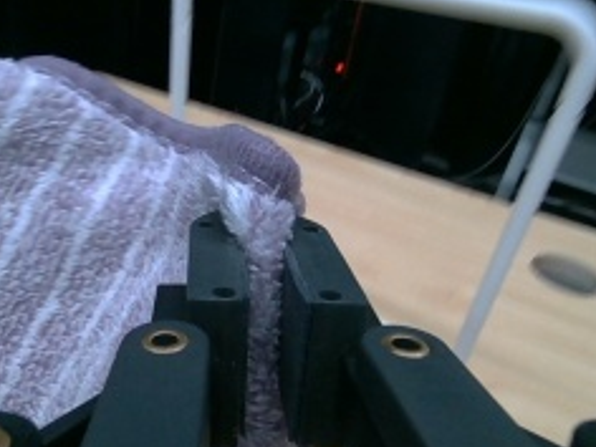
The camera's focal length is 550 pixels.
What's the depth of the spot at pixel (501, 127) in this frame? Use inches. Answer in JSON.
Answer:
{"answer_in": 77.9}
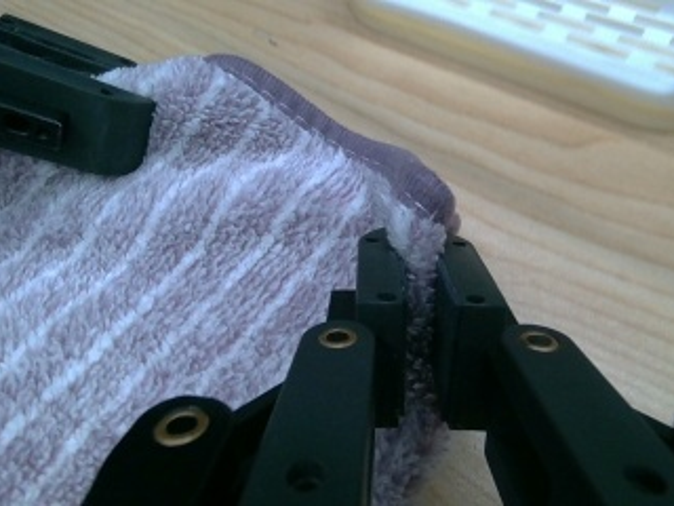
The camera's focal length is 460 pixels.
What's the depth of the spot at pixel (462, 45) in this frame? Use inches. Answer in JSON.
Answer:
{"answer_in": 6.8}
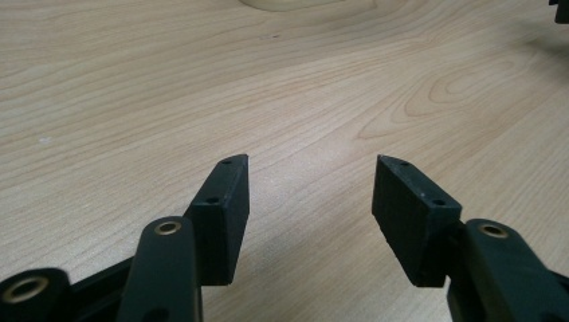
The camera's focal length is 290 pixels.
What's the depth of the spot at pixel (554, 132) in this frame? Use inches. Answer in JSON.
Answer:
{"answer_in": 8.2}
